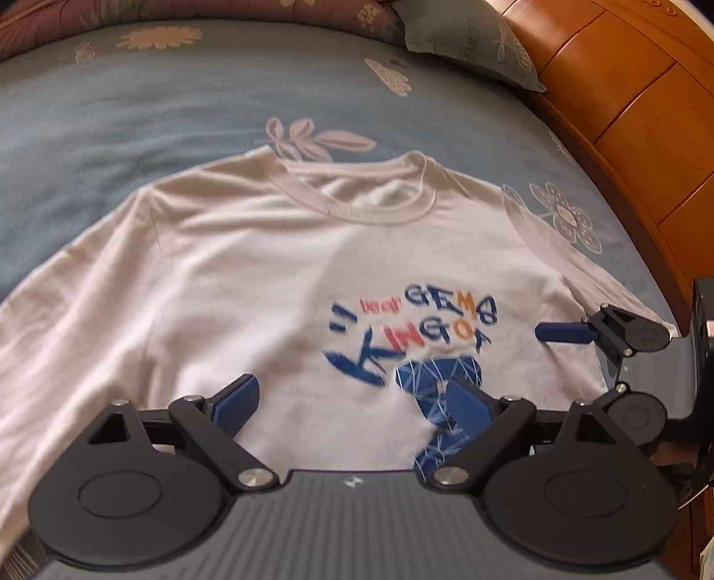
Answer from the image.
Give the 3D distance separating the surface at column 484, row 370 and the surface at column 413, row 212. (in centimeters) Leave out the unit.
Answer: 14.8
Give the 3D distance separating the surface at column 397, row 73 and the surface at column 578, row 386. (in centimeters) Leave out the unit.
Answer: 54.7
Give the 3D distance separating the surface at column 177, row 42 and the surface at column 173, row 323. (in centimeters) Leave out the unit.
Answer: 47.8
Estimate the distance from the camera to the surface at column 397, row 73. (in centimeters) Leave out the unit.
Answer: 48.2
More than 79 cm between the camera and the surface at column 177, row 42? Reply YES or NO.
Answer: NO
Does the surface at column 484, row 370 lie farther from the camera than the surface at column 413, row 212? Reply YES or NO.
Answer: NO
